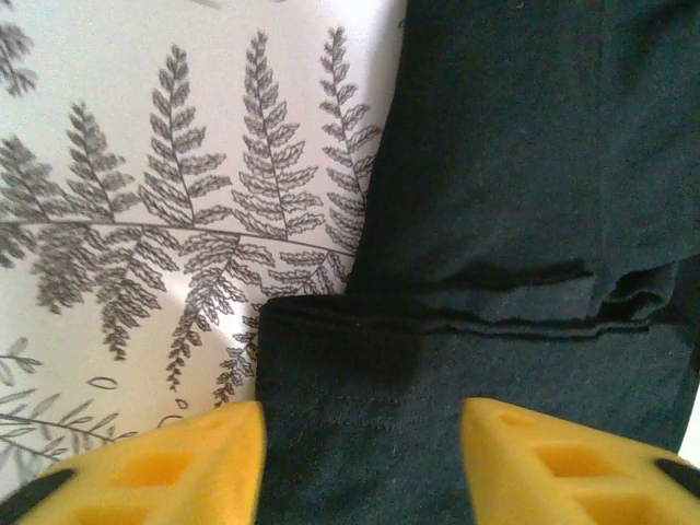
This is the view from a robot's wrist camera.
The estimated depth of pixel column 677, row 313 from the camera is 20.9 centimeters.
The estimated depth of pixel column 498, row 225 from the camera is 12.0 centimeters.
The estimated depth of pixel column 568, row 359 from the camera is 14.5 centimeters.
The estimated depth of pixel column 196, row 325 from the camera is 9.2 centimeters.
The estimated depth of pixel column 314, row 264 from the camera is 10.6 centimeters.
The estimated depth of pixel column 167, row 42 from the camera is 8.1 centimeters.
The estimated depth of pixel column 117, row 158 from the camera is 7.9 centimeters.
